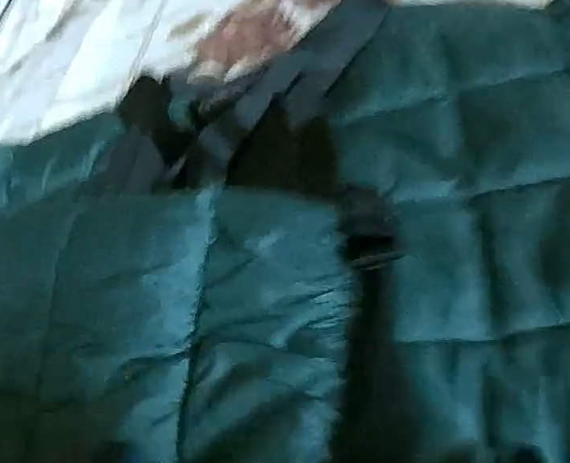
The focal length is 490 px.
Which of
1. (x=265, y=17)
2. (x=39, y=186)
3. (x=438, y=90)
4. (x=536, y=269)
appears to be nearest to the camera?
(x=536, y=269)

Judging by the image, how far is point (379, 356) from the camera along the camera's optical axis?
5.51 inches

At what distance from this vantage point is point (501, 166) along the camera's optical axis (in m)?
0.161

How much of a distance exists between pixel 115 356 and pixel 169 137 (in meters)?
0.138

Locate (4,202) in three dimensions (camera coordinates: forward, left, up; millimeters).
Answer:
(281, 180, 26)

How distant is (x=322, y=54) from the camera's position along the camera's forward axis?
226 mm

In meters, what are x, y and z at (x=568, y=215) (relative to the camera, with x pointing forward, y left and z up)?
(0.139, -0.090, 0.008)

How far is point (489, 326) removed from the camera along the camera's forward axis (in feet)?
0.440

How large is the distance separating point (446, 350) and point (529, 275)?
0.115 ft

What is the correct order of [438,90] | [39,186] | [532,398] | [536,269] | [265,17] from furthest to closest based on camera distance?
[265,17]
[39,186]
[438,90]
[536,269]
[532,398]

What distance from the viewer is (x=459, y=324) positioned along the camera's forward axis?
0.138 meters

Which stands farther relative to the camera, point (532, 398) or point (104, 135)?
point (104, 135)

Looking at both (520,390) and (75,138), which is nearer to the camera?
(520,390)

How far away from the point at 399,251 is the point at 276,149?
0.228ft

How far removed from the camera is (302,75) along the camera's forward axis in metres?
0.222

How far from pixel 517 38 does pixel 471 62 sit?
2.5 cm

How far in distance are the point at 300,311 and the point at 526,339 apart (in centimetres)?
6.6

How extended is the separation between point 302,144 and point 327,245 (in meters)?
0.073

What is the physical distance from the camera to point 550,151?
15.3 centimetres

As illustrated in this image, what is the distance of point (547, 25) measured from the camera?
181 millimetres

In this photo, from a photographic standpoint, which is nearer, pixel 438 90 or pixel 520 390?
pixel 520 390

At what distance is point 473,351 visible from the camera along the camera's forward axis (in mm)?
132

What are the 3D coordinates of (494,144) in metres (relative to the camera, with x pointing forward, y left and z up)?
(0.167, -0.075, 0.034)
